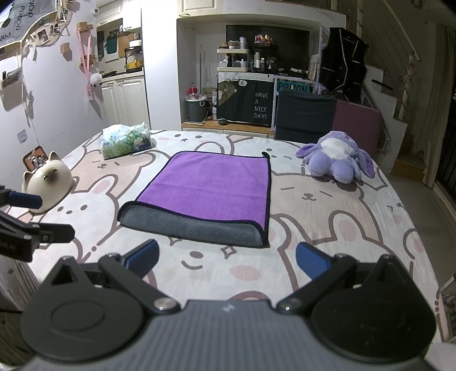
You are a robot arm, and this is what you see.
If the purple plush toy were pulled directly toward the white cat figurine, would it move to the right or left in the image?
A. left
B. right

A. left

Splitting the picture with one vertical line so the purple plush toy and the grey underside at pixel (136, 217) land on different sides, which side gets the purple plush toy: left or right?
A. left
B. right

B. right

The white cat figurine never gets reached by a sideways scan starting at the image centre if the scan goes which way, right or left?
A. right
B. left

A. right

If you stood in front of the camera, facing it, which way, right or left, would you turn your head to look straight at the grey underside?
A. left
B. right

B. right

